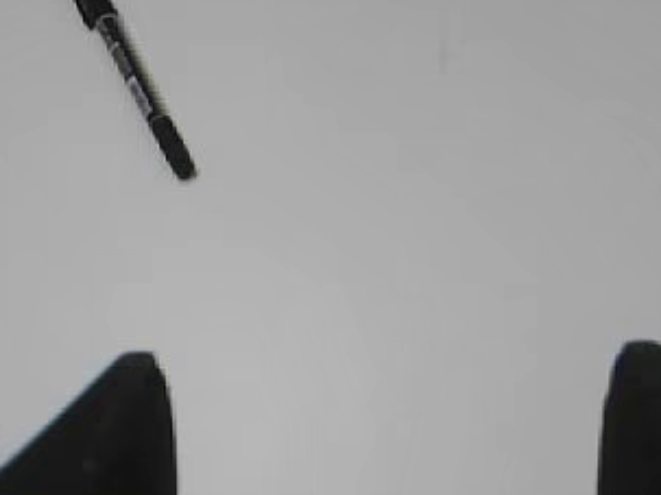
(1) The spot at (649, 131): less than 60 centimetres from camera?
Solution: Yes.
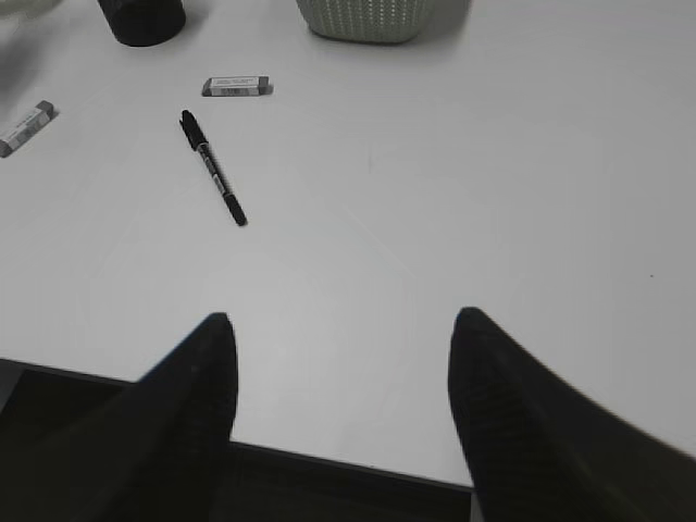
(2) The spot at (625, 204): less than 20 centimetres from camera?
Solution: No.
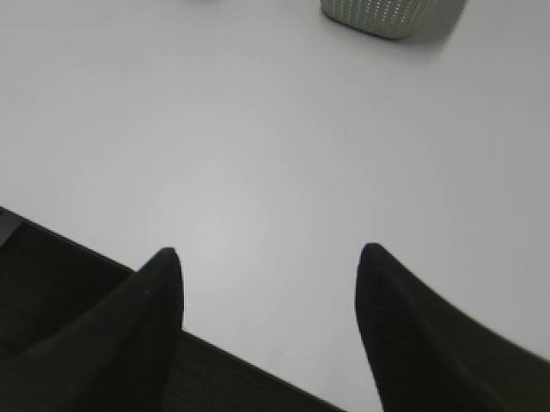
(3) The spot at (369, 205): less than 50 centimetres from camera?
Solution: Yes.
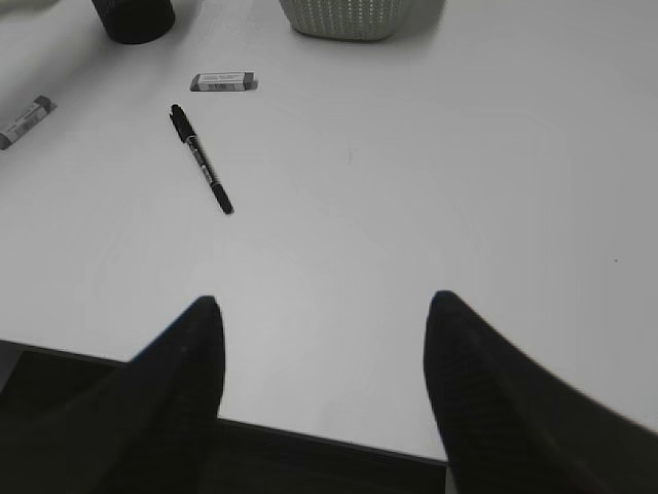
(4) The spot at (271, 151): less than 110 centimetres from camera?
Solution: Yes.
